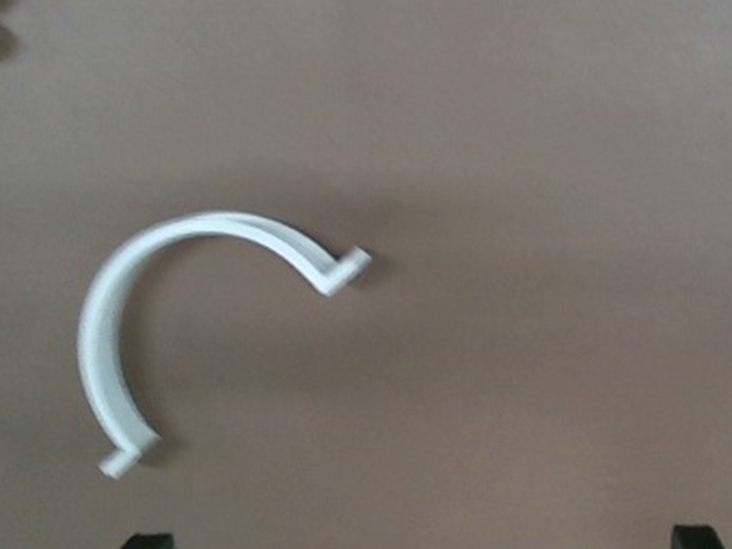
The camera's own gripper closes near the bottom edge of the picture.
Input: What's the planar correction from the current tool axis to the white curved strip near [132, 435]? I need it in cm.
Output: 19.1 cm to the left, 8.3 cm down
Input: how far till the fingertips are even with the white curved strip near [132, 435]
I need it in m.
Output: ~0.308 m
